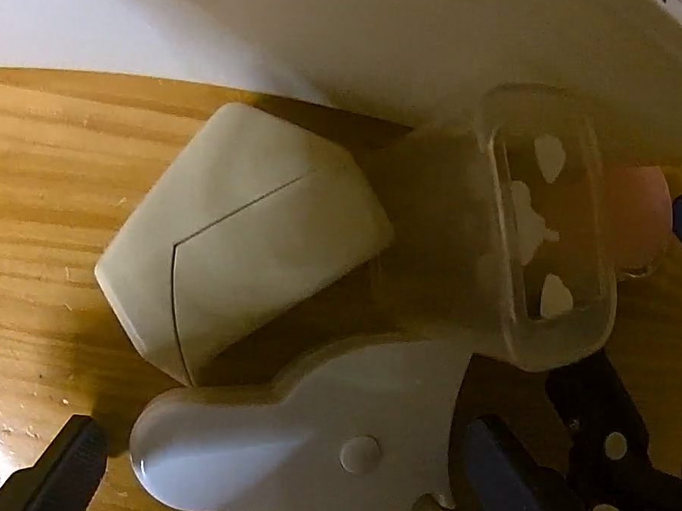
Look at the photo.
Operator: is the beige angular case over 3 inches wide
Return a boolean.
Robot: false
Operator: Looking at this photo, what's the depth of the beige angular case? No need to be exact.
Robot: About 4 inches from the camera.
